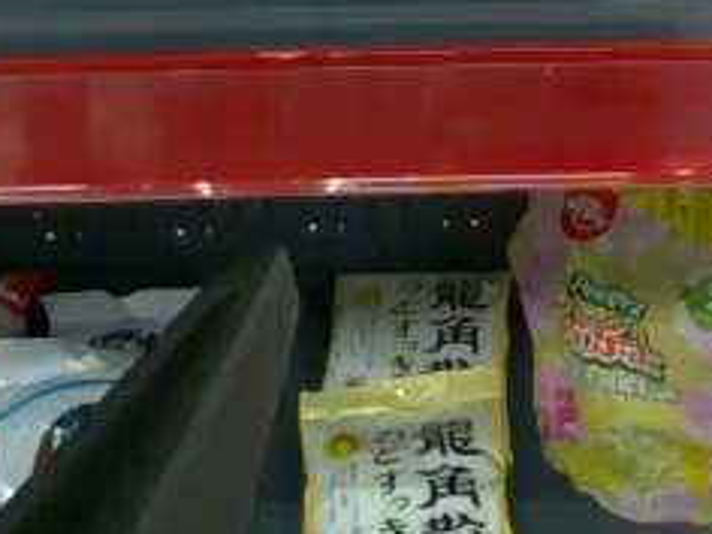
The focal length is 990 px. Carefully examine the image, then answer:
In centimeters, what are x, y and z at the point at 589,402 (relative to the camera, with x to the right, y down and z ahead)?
(13.5, 7.9, 56.1)

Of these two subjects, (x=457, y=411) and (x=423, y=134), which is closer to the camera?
(x=423, y=134)

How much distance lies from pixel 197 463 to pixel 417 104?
192mm

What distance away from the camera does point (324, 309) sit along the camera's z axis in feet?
2.483

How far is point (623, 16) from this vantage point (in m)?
0.257

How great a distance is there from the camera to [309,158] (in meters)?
0.289

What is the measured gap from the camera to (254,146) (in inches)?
11.44

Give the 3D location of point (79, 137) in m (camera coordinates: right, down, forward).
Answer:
(-0.073, -0.035, 0.300)

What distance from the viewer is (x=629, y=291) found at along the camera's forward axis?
52.0 cm

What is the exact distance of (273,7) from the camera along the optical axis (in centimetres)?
28.1

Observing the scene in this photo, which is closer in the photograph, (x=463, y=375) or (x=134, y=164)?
(x=134, y=164)

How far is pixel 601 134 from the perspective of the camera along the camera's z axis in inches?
10.60

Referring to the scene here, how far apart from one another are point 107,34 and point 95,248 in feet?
1.722

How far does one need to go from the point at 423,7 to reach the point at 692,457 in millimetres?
368

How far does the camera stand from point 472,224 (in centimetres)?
71.6

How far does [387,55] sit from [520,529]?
16.19 inches

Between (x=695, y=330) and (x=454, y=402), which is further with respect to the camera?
(x=454, y=402)

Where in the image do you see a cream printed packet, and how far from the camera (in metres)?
(402,499), 0.609 metres

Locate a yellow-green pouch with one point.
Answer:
(635, 348)
